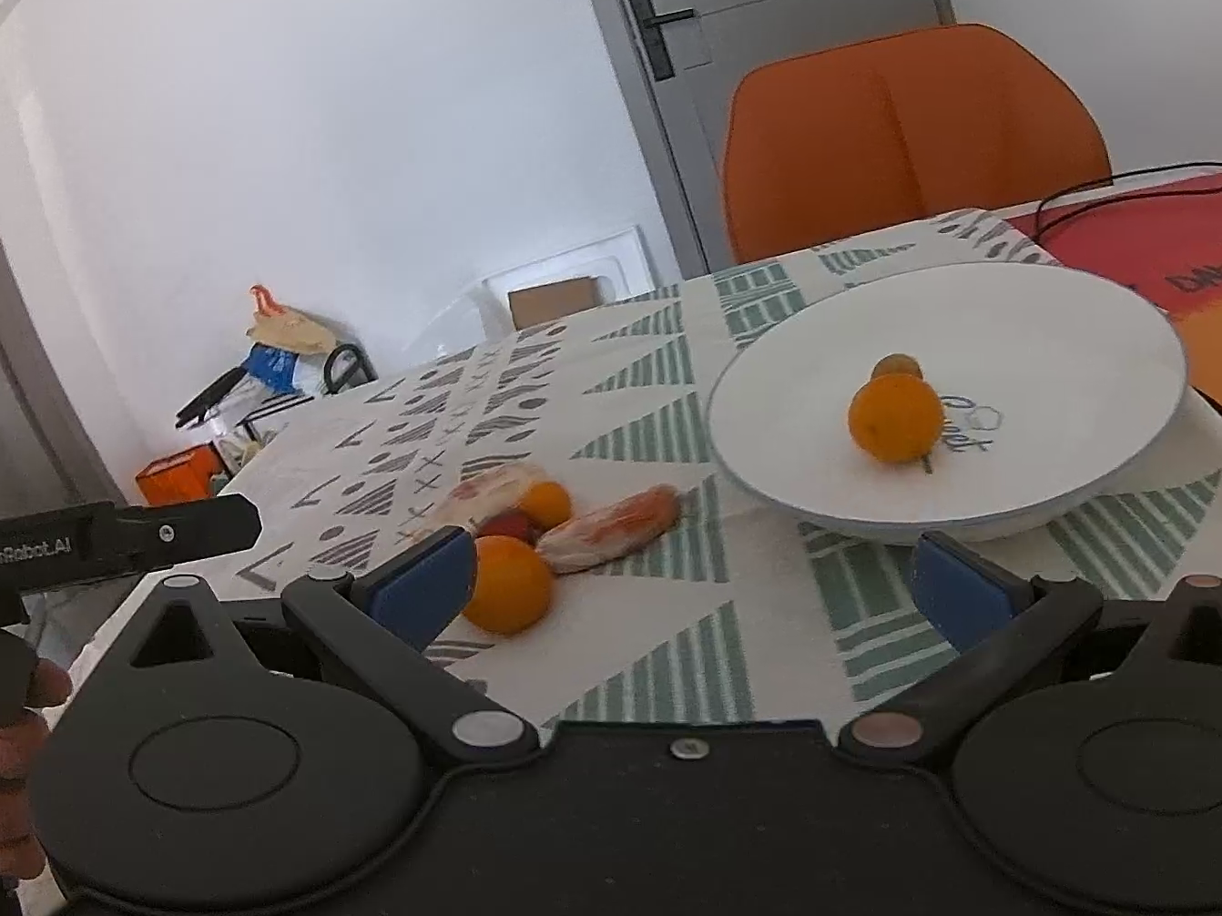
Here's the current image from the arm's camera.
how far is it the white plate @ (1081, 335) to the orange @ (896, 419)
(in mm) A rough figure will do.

It's about 108 mm.

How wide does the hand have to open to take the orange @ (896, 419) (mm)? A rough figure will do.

Somewhere near 38 mm.

